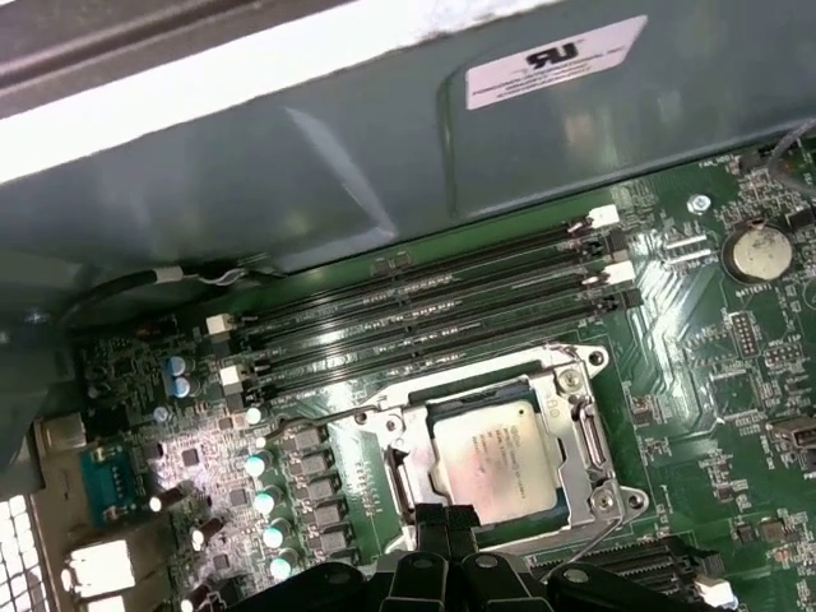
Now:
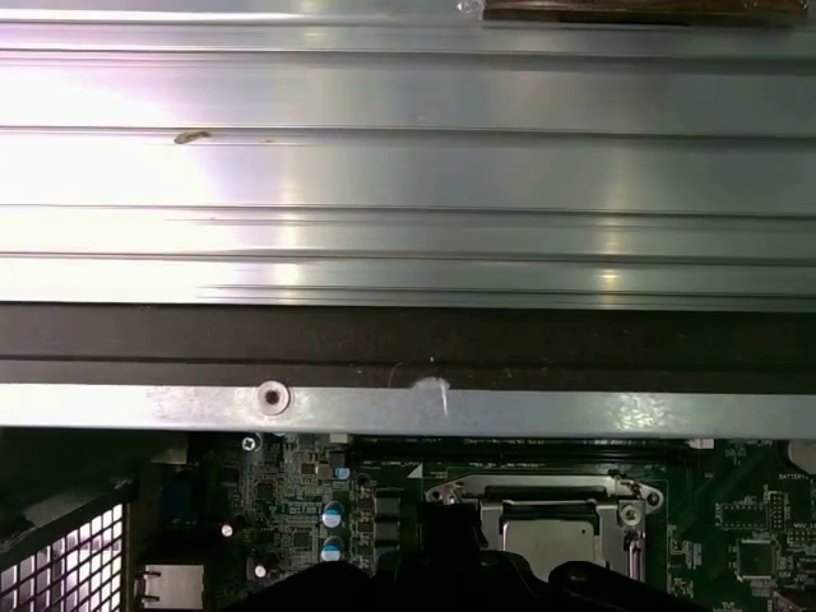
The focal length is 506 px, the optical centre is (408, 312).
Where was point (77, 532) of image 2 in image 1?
out of view
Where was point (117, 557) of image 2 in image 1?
[30, 551]
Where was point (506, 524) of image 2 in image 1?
[436, 426]
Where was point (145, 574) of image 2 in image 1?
[72, 562]
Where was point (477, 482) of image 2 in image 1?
[398, 392]
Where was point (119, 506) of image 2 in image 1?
[19, 498]
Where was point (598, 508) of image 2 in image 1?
[532, 382]
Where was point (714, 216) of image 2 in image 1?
hidden
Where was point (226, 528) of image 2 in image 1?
[154, 501]
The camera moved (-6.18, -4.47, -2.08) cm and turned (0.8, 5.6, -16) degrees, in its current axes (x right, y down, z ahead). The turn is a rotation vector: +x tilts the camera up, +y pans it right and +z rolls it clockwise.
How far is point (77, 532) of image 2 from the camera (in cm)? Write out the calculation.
Match in image 1: out of view, so can't triangulate
Depth by eye ≈ 15.7 cm
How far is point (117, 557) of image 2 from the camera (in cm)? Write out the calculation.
Match in image 1: (30, 551)
Lens distortion: small
Without the rotation = (30, 551) rotated by (-0.8, -5.6, 16) degrees = (-115, 450)
Parallax in x = -115 - 117 = -232 px
Pixels from centre = -115 - 408 = -523 px
Depth = (focal length · move right - pixels from centre · move ahead) / parallax = (506 · (-6.18) - (-523) · (-2.08)) / (-232) = (-3127.08 - 1087.84) / (-232) = -4214.92 / (-232) = 18.2 cm
